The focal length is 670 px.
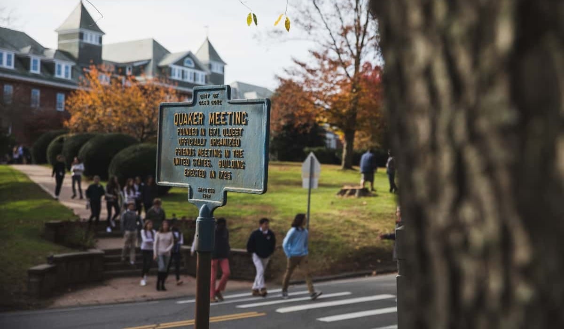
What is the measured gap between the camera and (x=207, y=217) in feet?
25.5

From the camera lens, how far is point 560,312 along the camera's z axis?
145 cm

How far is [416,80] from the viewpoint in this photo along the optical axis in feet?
5.70

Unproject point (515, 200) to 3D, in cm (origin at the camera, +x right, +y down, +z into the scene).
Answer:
(52, 8, 151)

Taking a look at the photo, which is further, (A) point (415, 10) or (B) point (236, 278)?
(B) point (236, 278)

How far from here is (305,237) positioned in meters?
15.4

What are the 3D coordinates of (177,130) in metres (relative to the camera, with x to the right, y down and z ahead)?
(-1.29, -0.42, 8.32)

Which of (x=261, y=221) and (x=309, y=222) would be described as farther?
(x=309, y=222)

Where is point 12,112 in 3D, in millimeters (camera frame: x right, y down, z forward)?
(-21135, -4116, 53000)

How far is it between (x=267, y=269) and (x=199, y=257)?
1216cm

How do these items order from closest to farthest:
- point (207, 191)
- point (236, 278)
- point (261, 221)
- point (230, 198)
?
point (207, 191) < point (261, 221) < point (236, 278) < point (230, 198)

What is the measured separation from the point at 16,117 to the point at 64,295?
42018 millimetres

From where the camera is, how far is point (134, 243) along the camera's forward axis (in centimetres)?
1872

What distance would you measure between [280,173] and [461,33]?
36496 mm

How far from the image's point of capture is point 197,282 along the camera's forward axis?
7359 mm

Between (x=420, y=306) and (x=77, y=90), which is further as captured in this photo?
(x=77, y=90)

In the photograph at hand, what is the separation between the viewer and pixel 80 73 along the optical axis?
7144cm

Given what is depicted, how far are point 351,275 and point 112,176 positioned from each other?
9.27 meters

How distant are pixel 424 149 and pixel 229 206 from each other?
24.2m

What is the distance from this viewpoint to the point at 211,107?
7.96 metres

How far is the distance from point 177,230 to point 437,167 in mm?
15944

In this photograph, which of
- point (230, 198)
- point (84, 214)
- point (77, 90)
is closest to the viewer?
point (84, 214)

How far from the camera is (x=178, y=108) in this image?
8.35 m
